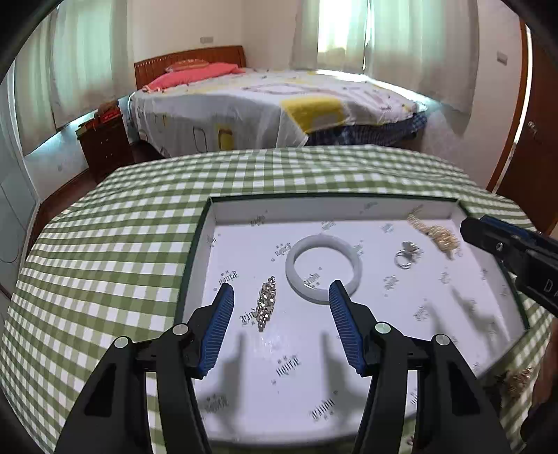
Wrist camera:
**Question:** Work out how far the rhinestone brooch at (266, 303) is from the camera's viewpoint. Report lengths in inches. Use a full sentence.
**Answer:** The range from the camera to the rhinestone brooch at (266, 303) is 6.5 inches.

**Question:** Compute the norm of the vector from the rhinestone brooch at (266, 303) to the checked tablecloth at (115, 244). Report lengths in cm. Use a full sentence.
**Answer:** Measured in 3D, the distance from the rhinestone brooch at (266, 303) to the checked tablecloth at (115, 244) is 20.4 centimetres.

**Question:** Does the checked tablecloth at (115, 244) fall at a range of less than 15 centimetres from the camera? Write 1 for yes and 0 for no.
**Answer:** 0

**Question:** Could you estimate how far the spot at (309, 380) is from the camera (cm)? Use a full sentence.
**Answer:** Measured from the camera, the spot at (309, 380) is 12.4 centimetres away.

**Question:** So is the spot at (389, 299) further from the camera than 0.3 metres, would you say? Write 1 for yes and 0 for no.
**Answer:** 0

